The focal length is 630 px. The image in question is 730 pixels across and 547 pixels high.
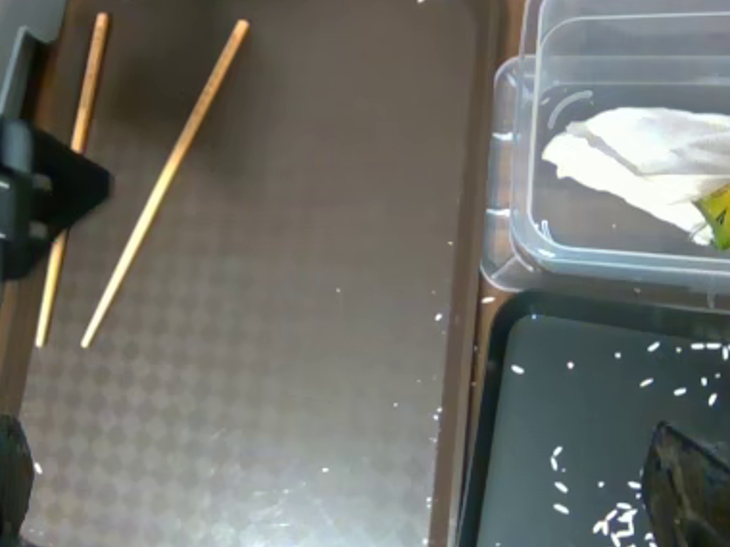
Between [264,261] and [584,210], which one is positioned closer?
[584,210]

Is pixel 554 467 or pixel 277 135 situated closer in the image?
pixel 554 467

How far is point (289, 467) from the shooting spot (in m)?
0.363

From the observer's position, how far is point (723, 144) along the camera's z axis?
328 mm

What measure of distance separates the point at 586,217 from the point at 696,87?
0.092 meters

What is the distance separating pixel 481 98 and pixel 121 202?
24.3cm

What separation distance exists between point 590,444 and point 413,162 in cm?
18.4

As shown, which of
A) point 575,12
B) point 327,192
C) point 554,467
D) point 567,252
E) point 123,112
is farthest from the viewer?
point 123,112

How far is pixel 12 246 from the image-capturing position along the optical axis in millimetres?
234

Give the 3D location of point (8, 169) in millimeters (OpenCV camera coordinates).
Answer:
(-139, -40, 232)

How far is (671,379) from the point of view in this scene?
0.335 m

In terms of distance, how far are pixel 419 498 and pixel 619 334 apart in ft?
0.456

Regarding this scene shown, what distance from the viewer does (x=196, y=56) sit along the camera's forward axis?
0.416 metres

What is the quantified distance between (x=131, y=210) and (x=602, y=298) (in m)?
0.296

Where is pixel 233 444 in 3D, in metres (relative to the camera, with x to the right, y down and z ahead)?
(-0.079, 0.102, 0.371)

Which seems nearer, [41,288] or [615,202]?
[615,202]

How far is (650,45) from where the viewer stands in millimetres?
321

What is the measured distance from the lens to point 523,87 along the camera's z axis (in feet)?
0.964

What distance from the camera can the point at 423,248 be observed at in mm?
368

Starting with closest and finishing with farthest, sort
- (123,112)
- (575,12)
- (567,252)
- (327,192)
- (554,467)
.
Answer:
(567,252) < (575,12) < (554,467) < (327,192) < (123,112)

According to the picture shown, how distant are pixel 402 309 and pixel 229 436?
128 mm

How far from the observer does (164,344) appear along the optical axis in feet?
1.277

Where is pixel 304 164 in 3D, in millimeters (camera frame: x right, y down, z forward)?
(-39, -69, 390)
